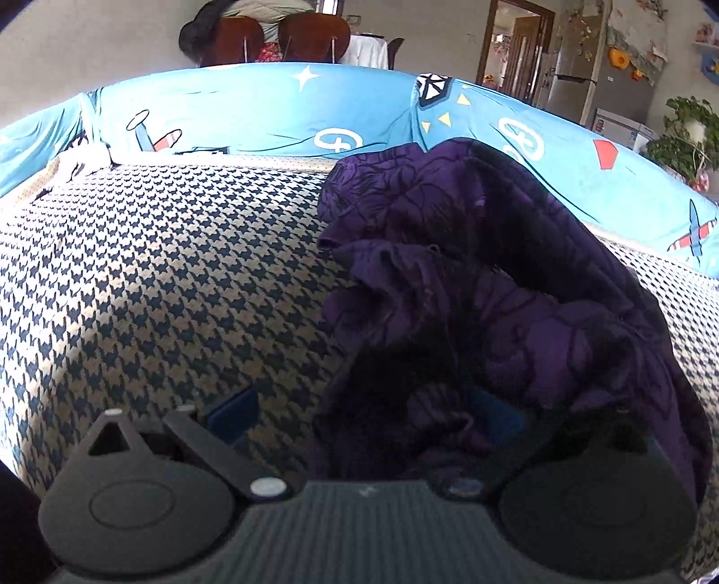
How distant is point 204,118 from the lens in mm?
467

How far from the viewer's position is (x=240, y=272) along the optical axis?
0.28 meters

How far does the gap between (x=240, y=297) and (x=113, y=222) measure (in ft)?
0.81

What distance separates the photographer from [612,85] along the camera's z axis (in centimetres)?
141.4

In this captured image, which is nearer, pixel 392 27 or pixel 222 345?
pixel 222 345

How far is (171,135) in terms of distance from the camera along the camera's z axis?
48.2 cm

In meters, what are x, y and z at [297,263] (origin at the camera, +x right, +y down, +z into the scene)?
(-0.064, -0.043, 0.303)

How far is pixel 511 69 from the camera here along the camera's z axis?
3.47 metres

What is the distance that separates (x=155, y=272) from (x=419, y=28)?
4.21m

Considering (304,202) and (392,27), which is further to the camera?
(392,27)

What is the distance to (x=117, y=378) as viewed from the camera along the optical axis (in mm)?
181

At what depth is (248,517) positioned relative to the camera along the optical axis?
0.05m

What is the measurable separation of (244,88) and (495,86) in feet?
16.09

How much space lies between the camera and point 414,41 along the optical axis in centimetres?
293.8

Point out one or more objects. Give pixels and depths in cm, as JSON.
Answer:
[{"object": "navy-and-cream houndstooth cushion cover", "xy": [180, 279], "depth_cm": 26.7}, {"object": "houndstooth sofa seat", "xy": [157, 270], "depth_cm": 27.0}]

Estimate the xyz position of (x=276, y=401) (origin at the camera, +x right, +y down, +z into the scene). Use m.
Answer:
(-0.055, 0.055, 0.194)

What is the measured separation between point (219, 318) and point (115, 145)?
58.3cm

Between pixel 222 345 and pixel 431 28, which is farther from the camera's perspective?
pixel 431 28
